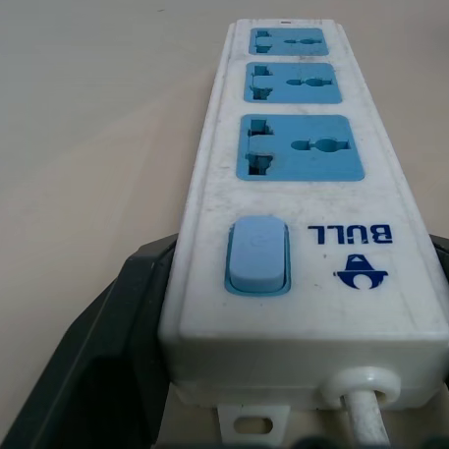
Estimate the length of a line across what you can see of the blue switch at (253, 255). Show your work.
Actual span ≈ 1.2 cm
Edge pixels: (227, 255), (288, 255)
Span in pixels = 288 − 227 = 61 px
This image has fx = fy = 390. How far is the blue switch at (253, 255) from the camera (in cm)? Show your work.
Distance from the camera = focal length × actual span / span in pixels = 390 × 1.2 / 61 = 7.7 cm
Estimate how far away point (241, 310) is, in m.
0.071
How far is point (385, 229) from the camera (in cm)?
8.4
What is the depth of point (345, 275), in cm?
7.6
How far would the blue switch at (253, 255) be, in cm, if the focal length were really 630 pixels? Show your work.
Distance from the camera = focal length × actual span / span in pixels = 630 × 1.2 / 61 = 12.4 cm
